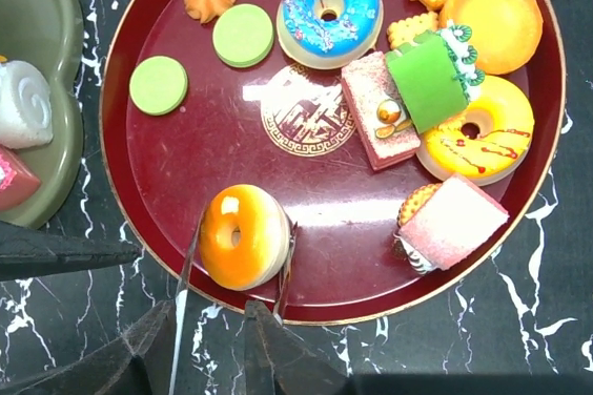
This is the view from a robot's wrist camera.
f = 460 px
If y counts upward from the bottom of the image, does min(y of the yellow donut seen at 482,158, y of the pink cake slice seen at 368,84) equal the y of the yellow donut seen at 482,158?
yes

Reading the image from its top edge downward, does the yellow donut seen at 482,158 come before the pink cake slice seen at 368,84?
no

